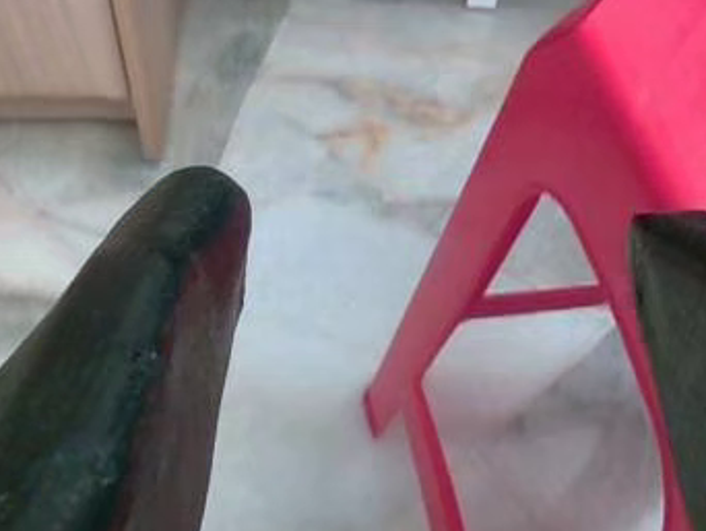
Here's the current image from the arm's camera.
(1) Can you measure the point at [506, 9] to the point at [13, 234]?
A: 230 cm
B: 33 cm
C: 121 cm
D: 63 cm
Solution: D
(2) Range to the point at [506, 9]?
A: 103 cm
B: 71 cm
Solution: A
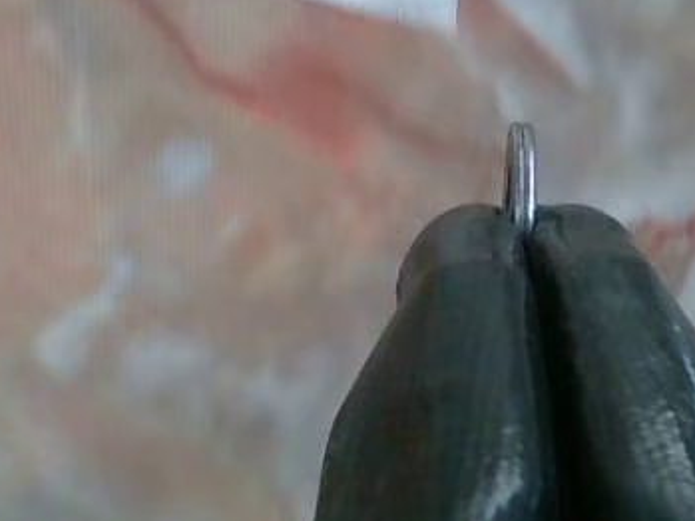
(3) Can you measure the point at [208, 464] to the point at [594, 243]?
A: 16 cm
B: 23 cm
Solution: A
(4) Range to the point at [116, 96]?
A: 17 cm
B: 9 cm
Solution: A
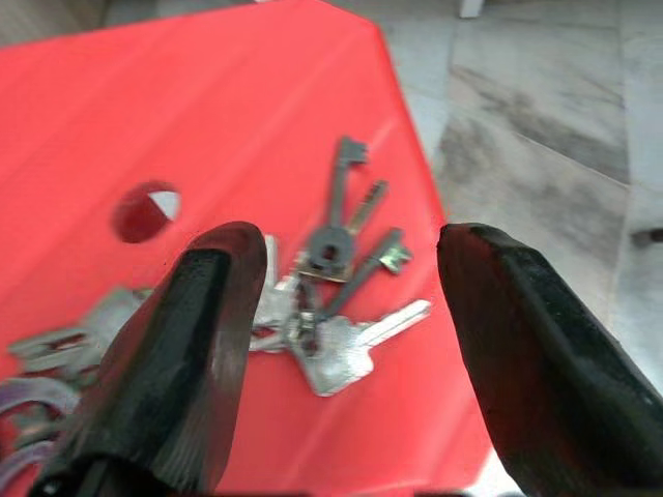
(5) Can you measure the keys at [338, 356] to the point at [88, 246]?
A: 17 cm
B: 11 cm
Solution: B
(6) Range to the keys at [338, 356]?
A: 53 cm
B: 28 cm
C: 14 cm
D: 8 cm
Solution: C
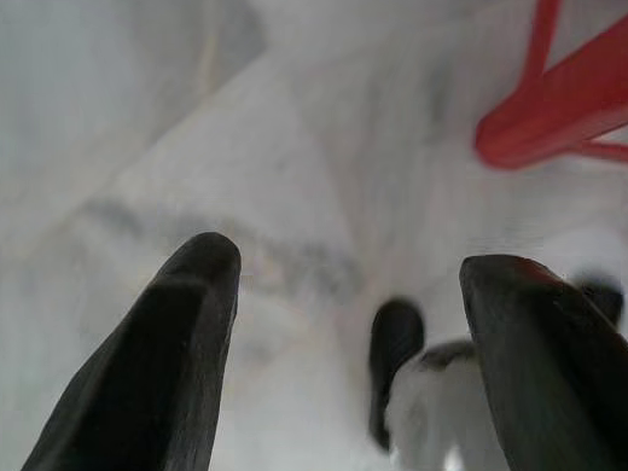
(7) Can you measure the point at [180, 335] to the red stool leg at [603, 80]?
A: 44 cm
B: 24 cm
Solution: A
(8) Range to the red stool leg at [603, 80]?
A: 40 cm
B: 19 cm
Solution: A
